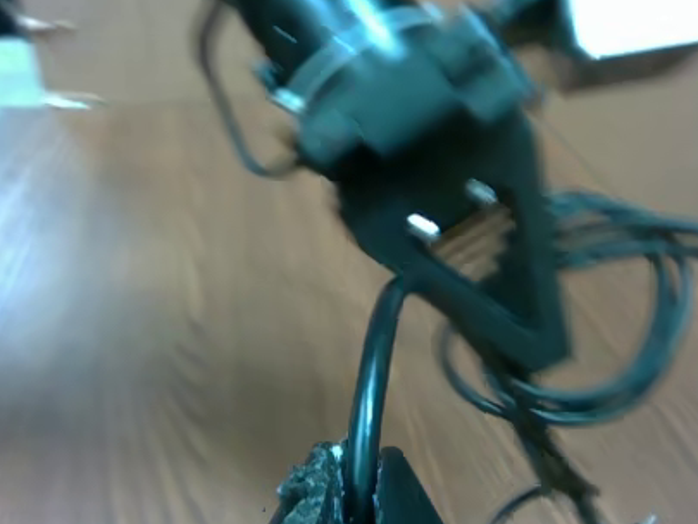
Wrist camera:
What's the spatial distance between point (459, 450) and point (576, 364)? I need it in cm. Round it. Tell me briefly.
distance from point (459, 450) to point (576, 364) is roughly 15 centimeters
Looking at this photo, what's the depth of point (459, 450)? I need it in cm. Round it. Tell me briefly.
In this image, the depth of point (459, 450) is roughly 42 centimeters.
Can you estimate how far point (181, 523) is from point (197, 517)? I need it in cm. Round it. Tell me briefly.
A straight line from point (197, 517) to point (181, 523) would be 1 centimeter long.
